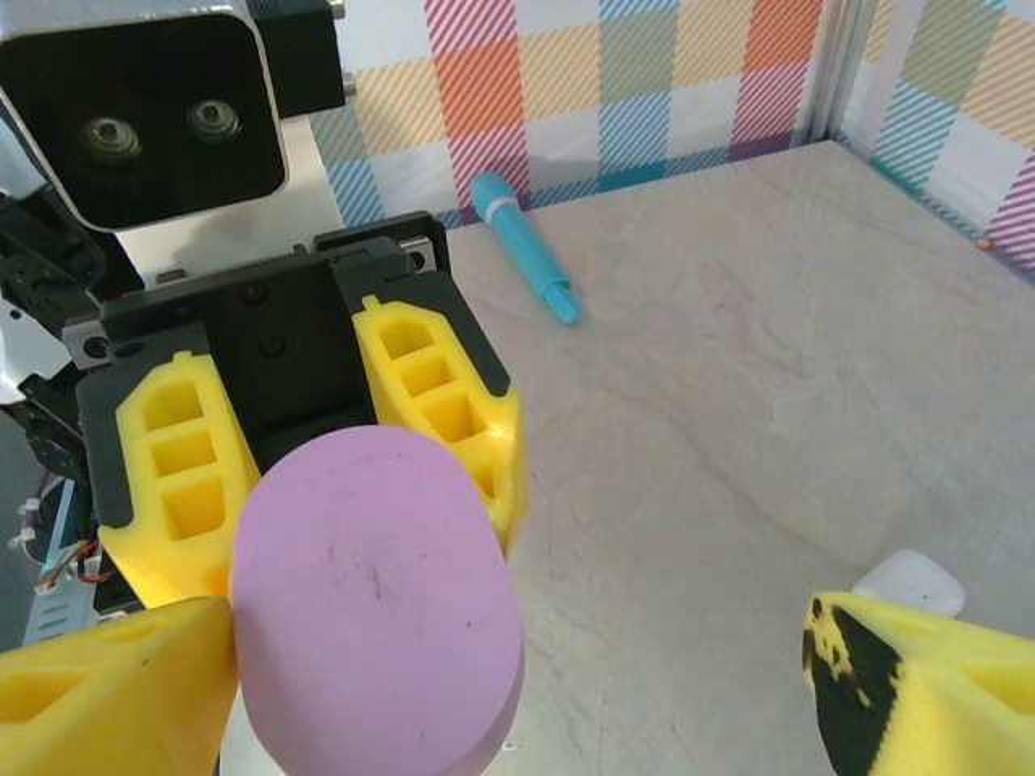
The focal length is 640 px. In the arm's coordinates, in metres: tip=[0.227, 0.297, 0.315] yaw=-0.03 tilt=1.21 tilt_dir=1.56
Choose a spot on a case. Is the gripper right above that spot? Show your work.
Case: at (375, 607)
Where the gripper would land: (520, 629)
Gap right in the picture ≈ -0.020 m
Gap up in the picture ≈ 0.000 m
Picture right, in the arm's axes = (cos(yaw), sin(yaw)) = (cos(-0.03), sin(-0.03)) = (1.000, -0.030)
Picture up, in the arm's axes = (-sin(yaw), cos(yaw)) = (0.030, 1.000)
Move = gap right · picture right + gap up · picture up = -0.020 · (1.000, -0.030) + 0.000 · (0.030, 1.000) = (-0.020, 0.001) m
Goal = tip + move = (0.227, 0.297) + (-0.020, 0.001) = (0.207, 0.298) m
Distance to move = √((-0.020)² + 0.001²) = 0.02002 m
Lined up (within 0.02 m)? 0.02002 ≥ 0.02, so no
